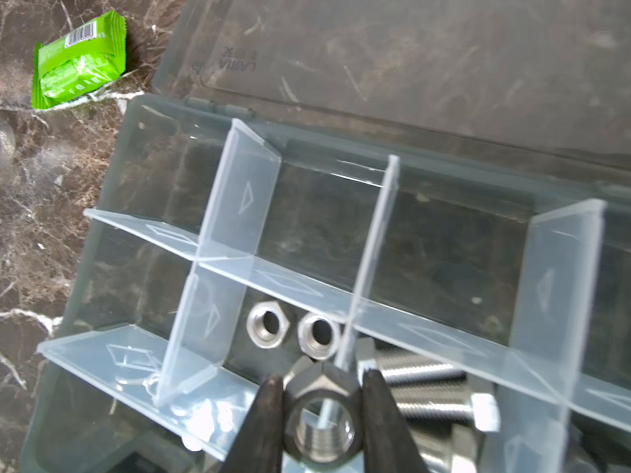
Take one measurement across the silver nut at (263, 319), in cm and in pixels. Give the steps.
Physical size ≈ 2.5 cm
Edge pixels: (254, 305), (280, 344)
Size in the image = √((280 - 254)² + (344 - 305)²) = 47 px
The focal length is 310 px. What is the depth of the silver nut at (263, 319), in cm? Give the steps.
Distance = focal length × physical size / size in the image = 310 × 2.5 / 47 = 16.5 cm
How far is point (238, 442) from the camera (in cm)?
6.6
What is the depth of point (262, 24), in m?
0.212
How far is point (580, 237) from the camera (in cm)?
10.5
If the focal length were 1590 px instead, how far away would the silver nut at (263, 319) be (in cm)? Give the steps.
Distance = focal length × physical size / size in the image = 1590 × 2.5 / 47 = 84.6 cm
